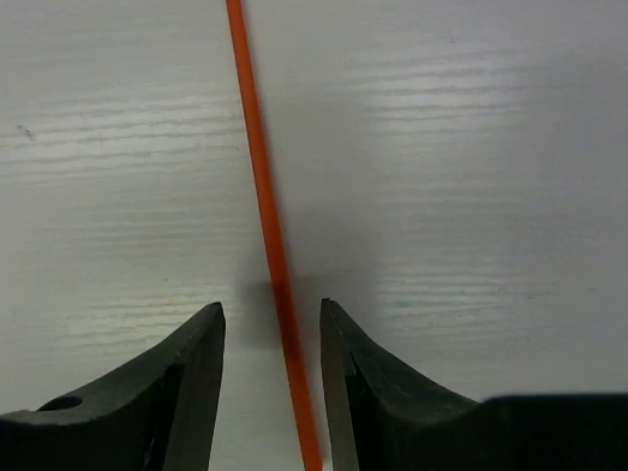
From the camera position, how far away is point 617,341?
165 millimetres

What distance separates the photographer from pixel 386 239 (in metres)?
0.159

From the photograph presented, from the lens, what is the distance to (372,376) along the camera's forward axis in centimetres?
8.6

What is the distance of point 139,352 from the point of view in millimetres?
169

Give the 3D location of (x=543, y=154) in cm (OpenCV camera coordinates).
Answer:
(7.2, -2.5, 15.3)

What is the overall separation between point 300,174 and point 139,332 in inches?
3.20

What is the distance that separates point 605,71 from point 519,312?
0.079 metres

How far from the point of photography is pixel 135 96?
15.2 cm

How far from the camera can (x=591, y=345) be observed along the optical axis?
6.51 inches

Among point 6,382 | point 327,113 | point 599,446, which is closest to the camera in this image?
point 599,446

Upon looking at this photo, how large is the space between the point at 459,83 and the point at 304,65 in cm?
4.8

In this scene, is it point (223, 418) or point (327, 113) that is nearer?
point (327, 113)

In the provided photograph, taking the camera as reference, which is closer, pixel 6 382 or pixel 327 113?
pixel 327 113

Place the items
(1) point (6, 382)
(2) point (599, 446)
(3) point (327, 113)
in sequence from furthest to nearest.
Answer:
(1) point (6, 382), (3) point (327, 113), (2) point (599, 446)

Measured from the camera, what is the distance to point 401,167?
0.155 metres

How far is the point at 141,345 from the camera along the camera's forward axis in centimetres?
16.9

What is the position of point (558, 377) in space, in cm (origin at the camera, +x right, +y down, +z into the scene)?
(8.6, 5.0, 16.8)

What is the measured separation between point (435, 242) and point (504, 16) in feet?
0.233

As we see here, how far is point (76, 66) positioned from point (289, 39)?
7.0 cm

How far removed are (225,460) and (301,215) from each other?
3.94 inches

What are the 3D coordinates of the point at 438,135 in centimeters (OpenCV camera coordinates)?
(3.9, -3.2, 15.3)

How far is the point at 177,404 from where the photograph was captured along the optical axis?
0.085 metres

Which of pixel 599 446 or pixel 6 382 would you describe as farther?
pixel 6 382
